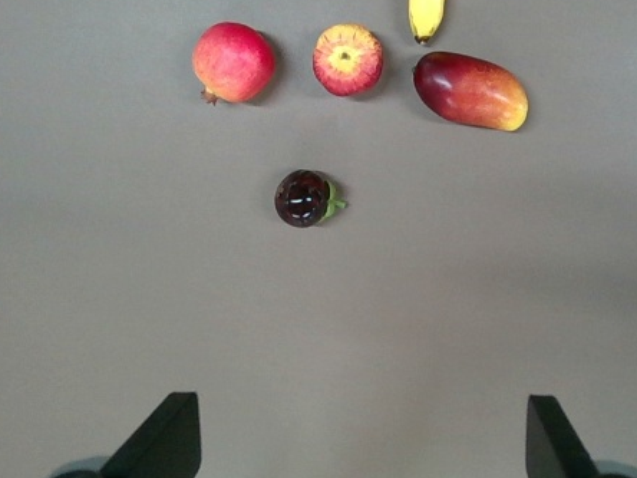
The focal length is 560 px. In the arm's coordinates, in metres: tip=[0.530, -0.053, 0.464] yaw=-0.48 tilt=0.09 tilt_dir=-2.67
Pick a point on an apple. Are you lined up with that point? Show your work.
Apple: pixel (347, 62)
Going straight down, the gripper lands at: (411, 201)
Gap right in the image: about -0.058 m
Gap up in the image: about 0.147 m
Image right, in the arm's axes = (cos(yaw), sin(yaw)) = (cos(-0.48), sin(-0.48)) = (0.887, -0.462)
Image up, in the arm's axes = (-sin(yaw), cos(yaw)) = (0.462, 0.887)
Move = gap right * image right + gap up * image up = -0.058 * (0.887, -0.462) + 0.147 * (0.462, 0.887) = (0.016, 0.157) m
New position = tip + move = (0.530, -0.053) + (0.016, 0.157) = (0.546, 0.104) m
Length of the move = sqrt(0.016^2 + 0.157^2) = 0.158 m
Lined up (within 0.02 m)? 0.158 >= 0.02, so no
